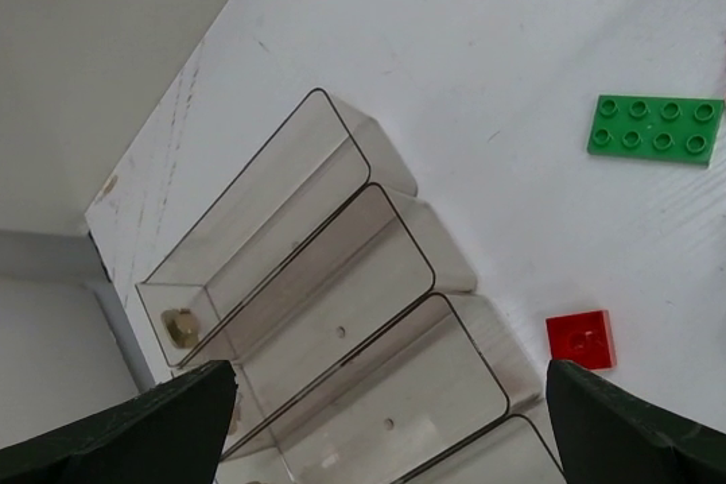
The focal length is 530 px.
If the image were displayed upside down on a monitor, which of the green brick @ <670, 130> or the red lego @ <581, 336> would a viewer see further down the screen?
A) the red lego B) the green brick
B)
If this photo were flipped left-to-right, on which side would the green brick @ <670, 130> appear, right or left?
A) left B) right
A)
